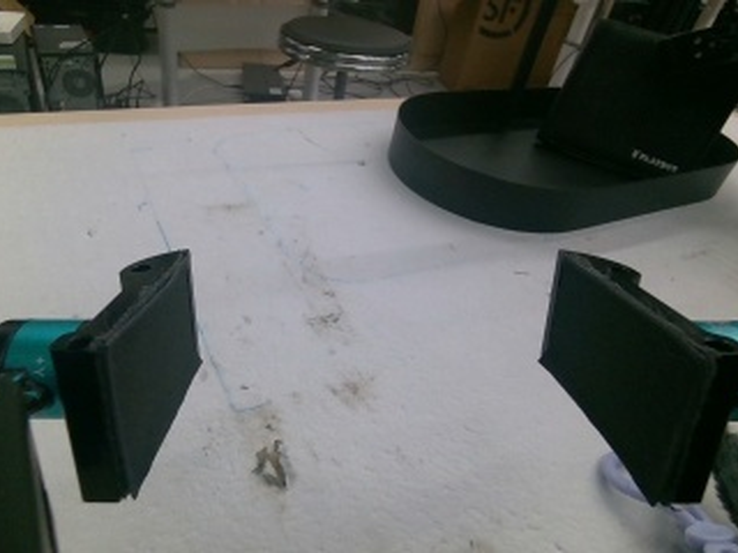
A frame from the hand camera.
depth of the spot at pixel 686,475
Give it in cm. Just the number.

7.6

What's the camera depth reading for the spot at pixel 305,365 in cm? Just the number.

19.7

Tell me how far it is between the spot at pixel 485,86 and the spot at pixel 3,47. Give it in cm. Just the number.

213.6

How far back from the lens is the spot at pixel 241,137 in cm? Just the number.

35.0

How far back from the lens is the spot at pixel 413,508 in cm? Just the number.

15.9

How far does the camera sit from the spot at pixel 3,47 in cm? Just the number.

119.6

